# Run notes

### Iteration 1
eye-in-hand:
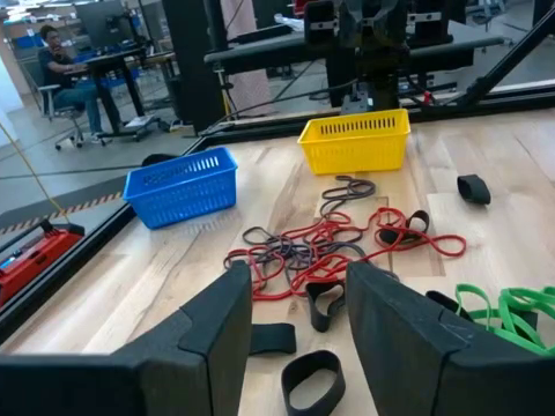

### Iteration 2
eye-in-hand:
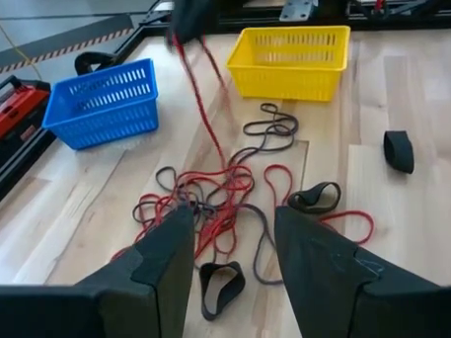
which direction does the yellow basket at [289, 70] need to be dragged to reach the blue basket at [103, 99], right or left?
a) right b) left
b
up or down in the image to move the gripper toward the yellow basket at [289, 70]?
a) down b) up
b
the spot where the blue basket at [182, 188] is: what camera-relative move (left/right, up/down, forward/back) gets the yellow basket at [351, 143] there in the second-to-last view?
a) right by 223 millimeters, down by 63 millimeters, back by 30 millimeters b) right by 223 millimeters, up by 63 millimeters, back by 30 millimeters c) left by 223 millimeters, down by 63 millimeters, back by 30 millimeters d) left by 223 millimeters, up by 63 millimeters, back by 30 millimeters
c
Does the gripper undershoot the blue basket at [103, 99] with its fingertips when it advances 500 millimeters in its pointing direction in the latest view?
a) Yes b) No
b
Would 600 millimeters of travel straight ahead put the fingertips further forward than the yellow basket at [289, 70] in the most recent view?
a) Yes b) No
a
